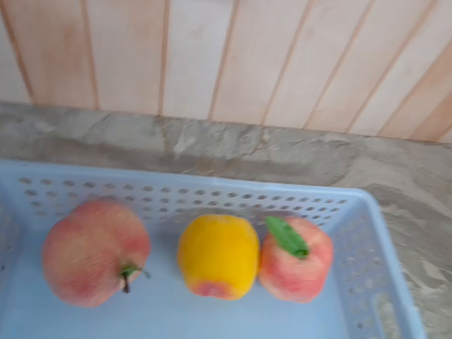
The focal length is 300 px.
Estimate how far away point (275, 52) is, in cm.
34.2
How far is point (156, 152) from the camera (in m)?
0.352
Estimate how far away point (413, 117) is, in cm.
47.9
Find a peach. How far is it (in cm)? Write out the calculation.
Position in the image: (97, 245)
Edge pixels: (66, 217), (123, 290)
Size in pixels = sqrt((123 - 66)^2 + (290 - 217)^2) = 93 px
Physical size ≈ 6.7 cm
Depth = focal length * physical size / size in pixels = 300 * 6.7 / 93 = 21.6 cm
